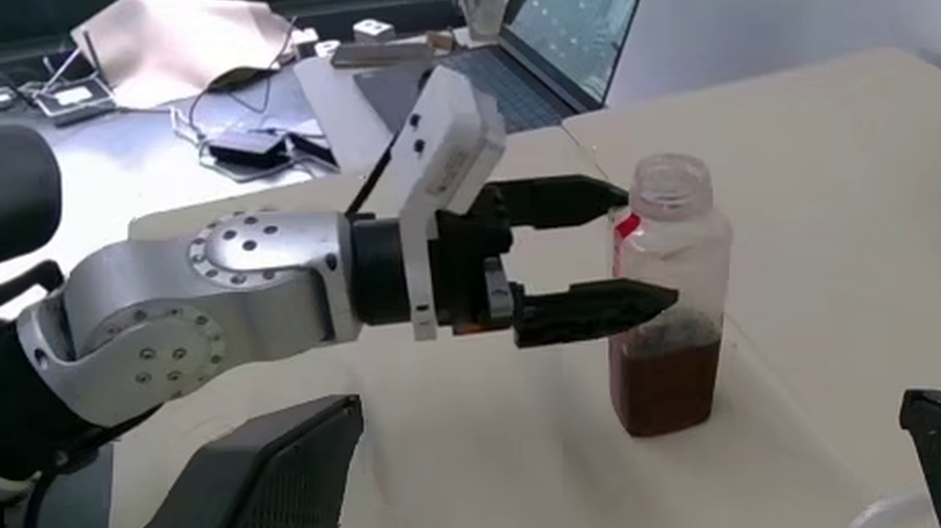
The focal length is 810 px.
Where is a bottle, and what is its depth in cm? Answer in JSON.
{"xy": [670, 239], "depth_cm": 40.1}
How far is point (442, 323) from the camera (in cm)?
38.3
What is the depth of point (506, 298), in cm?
37.2
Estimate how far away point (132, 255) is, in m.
0.344
